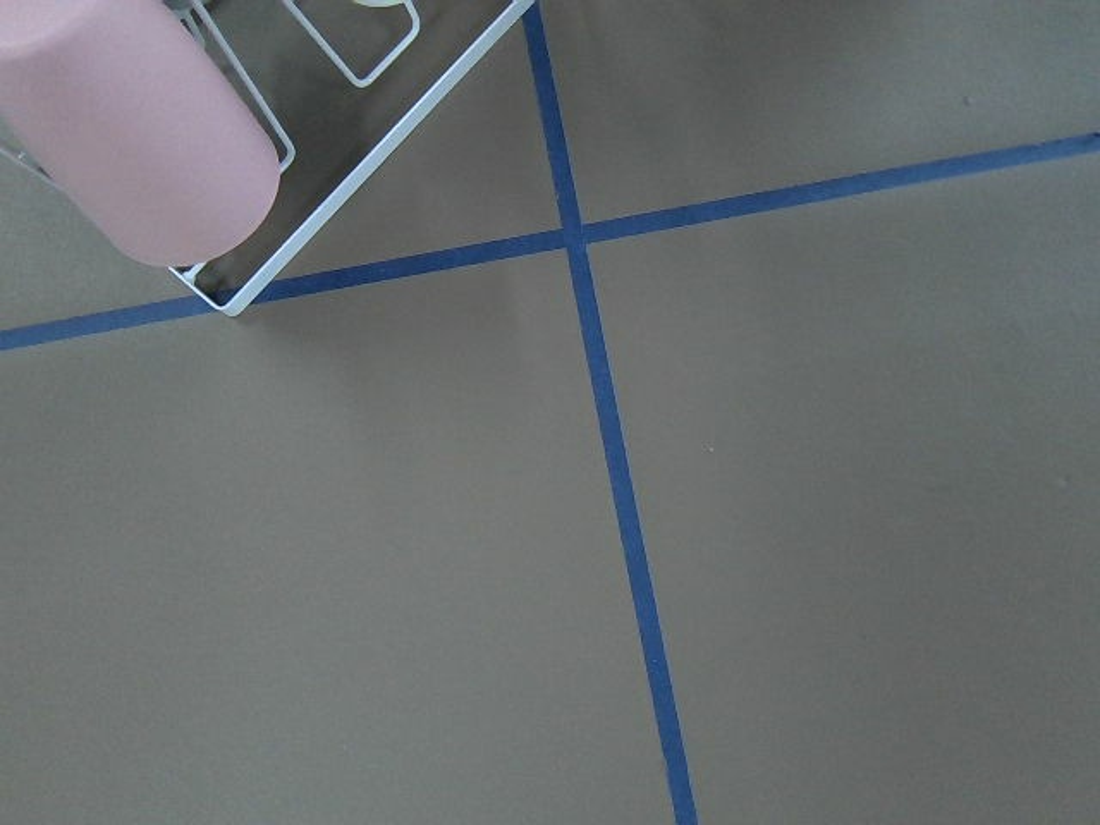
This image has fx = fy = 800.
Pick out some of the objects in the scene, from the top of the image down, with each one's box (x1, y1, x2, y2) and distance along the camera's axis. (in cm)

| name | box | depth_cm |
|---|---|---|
| pink cup | [0, 0, 280, 265] | 25.8 |
| white wire dish rack | [167, 0, 535, 316] | 40.2 |

